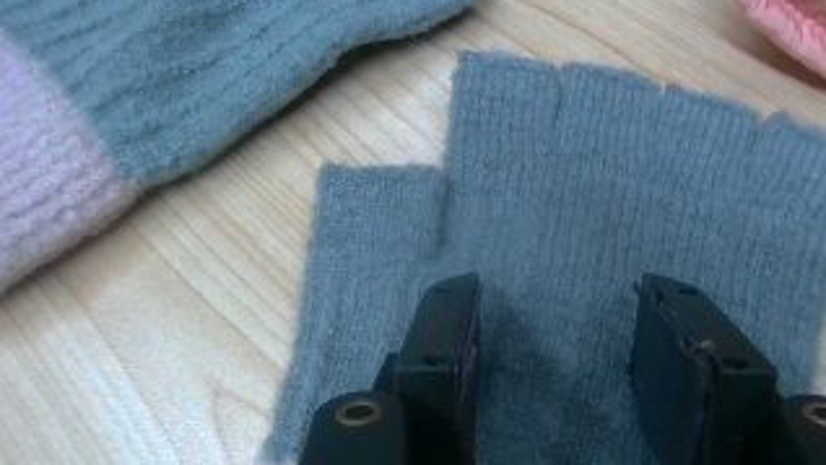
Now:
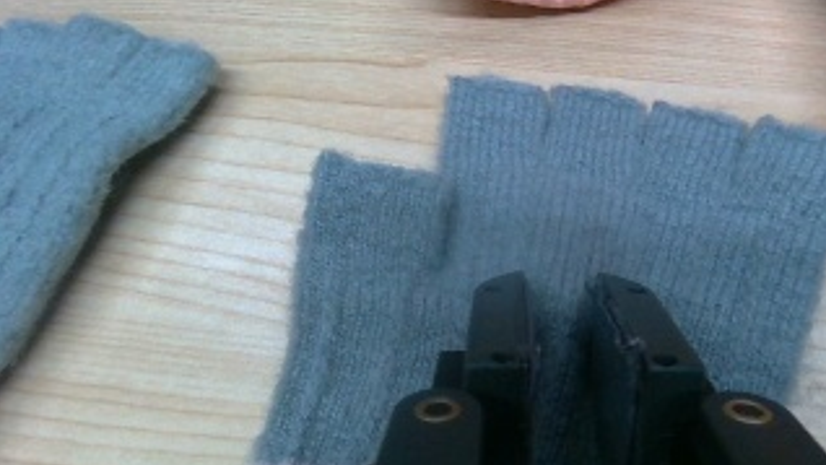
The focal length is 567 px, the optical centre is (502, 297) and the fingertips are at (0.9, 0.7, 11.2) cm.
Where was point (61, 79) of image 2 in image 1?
out of view
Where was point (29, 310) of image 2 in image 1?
[224, 137]
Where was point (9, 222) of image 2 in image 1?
[249, 53]
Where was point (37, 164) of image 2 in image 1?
[294, 13]
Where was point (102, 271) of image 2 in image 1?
[294, 131]
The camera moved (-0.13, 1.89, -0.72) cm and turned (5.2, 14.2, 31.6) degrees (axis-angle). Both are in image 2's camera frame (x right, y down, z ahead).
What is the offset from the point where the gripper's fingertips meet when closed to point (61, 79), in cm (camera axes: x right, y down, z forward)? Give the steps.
In image 1: out of view, so can't triangulate
Estimated depth ≈ 14.6 cm
Right of the camera ≈ -11.5 cm
Down from the camera ≈ -5.7 cm
Offset = (right, down, depth) - fingertips = (-11.5, -5.7, 14.6) - (0.9, 0.7, 11.2) = (-12.4, -6.4, 3.4) cm
Would the fingertips close on that exact spot? no
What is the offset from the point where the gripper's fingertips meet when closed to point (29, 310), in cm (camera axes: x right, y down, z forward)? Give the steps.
In image 1: (224, 137)
Lens distortion: small
With the camera's turn undone = (224, 137) rotated by (-5.2, -14.2, -31.6) degrees = (-8, 405)
Parallax in y = 405 - 310 = 95 px
Pixels from centre = 405 - 297 = 108 px
Depth = (focal length × move down - pixels from centre × move ahead) / parallax = (567 × 1.89 - 108 × (-0.72)) / 95 = (1071.63 - (-77.76)) / 95 = 1149.39 / 95 = 12.1 cm
Right of the camera = (x - centre x) × depth / focal length = (29 - 502) × 12.1 / 567 = -10.1 cm
Down from the camera = (y - centre y) × depth / focal length = (310 - 297) × 12.1 / 567 = 0.3 cm
Offset = (right, down, depth) - fingertips = (-10.1, 0.3, 12.1) - (0.9, 0.7, 11.2) = (-11.0, -0.4, 0.9) cm
Would the fingertips close on that exact spot? no
